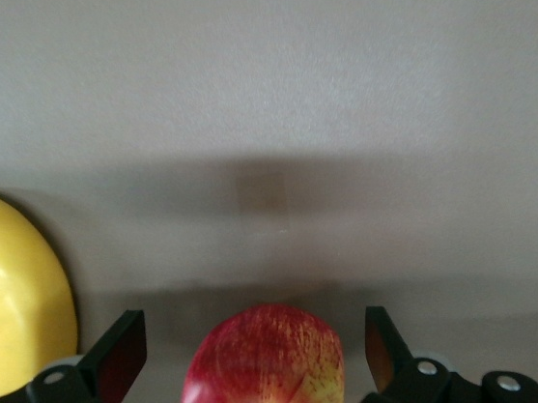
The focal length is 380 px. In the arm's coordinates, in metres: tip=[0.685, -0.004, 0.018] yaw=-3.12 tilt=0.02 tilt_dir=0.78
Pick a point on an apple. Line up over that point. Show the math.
Apple: at (264, 358)
Spot straight below the gripper: (258, 313)
Offset right in the image ≈ 0.004 m
Offset up in the image ≈ -0.008 m
Image right, in the arm's axes = (cos(yaw), sin(yaw)) = (cos(-3.12), sin(-3.12)) = (-1.000, -0.022)
Image up, in the arm's axes = (-sin(yaw), cos(yaw)) = (0.022, -1.000)
Move = offset right × image right + offset up × image up = 0.004 × (-1.000, -0.022) + (-0.008) × (0.022, -1.000) = (-0.004, 0.008) m
Target = tip + move = (0.685, -0.004) + (-0.004, 0.008) = (0.681, 0.004) m
Length of the move = √((-0.004)² + 0.008²) = 0.009 m
Lined up before moving (within 0.02 m)? 0.009 < 0.02, so yes
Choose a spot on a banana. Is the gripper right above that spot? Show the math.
Banana: at (13, 310)
Spot straight below the gripper: (258, 313)
Offset right in the image ≈ -0.107 m
Offset up in the image ≈ 0.005 m
Image right, in the arm's axes = (cos(yaw), sin(yaw)) = (cos(-3.12), sin(-3.12)) = (-1.000, -0.022)
Image up, in the arm's axes = (-sin(yaw), cos(yaw)) = (0.022, -1.000)
Move = offset right × image right + offset up × image up = -0.107 × (-1.000, -0.022) + 0.005 × (0.022, -1.000) = (0.107, -0.003) m
Target = tip + move = (0.685, -0.004) + (0.107, -0.003) = (0.792, -0.007) m
Length of the move = √(0.107² + (-0.003)²) = 0.107 m
Lined up (within 0.02 m)? 0.107 ≥ 0.02, so no
